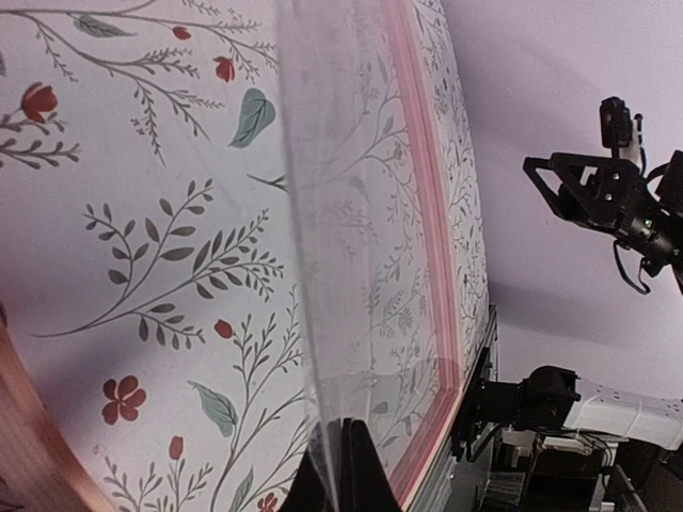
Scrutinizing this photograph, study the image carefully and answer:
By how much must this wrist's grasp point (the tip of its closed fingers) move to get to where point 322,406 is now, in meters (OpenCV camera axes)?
(-0.009, 0.031, 0.088)

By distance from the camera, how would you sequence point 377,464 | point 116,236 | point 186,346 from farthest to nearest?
1. point 186,346
2. point 116,236
3. point 377,464

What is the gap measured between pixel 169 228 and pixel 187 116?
4.2 centimetres

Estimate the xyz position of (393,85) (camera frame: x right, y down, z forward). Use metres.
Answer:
(0.044, -0.133, 0.270)

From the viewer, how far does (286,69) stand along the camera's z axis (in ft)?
0.539

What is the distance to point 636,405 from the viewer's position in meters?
0.341

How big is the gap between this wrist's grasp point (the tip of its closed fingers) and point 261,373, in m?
0.063

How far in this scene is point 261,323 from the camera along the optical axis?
0.150m

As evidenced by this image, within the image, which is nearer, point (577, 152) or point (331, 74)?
point (331, 74)

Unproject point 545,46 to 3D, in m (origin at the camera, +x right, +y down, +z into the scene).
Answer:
(0.322, -0.318, 0.440)

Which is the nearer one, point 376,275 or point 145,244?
point 145,244

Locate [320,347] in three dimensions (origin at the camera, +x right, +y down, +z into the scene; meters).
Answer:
(-0.009, 0.050, 0.183)

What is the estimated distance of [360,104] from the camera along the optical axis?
0.733 ft

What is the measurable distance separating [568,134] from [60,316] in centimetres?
61.8

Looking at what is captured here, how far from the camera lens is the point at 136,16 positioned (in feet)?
0.313

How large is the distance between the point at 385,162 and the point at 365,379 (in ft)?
0.487

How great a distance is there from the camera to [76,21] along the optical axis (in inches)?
3.06

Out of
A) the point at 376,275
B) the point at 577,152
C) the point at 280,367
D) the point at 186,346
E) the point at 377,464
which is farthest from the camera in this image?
the point at 577,152

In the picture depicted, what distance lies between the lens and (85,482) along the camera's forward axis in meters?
0.076

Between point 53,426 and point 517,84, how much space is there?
63.1 cm

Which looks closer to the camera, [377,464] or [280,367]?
[377,464]

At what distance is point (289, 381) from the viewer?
163mm

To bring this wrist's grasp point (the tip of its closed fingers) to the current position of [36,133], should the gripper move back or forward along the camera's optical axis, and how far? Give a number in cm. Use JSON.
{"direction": "back", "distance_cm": 2.0}

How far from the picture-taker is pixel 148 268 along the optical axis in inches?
4.20

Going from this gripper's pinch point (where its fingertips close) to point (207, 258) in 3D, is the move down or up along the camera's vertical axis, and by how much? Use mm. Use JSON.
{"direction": "up", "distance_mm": 49}

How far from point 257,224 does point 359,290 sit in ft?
0.292

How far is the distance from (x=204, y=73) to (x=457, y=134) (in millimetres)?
385
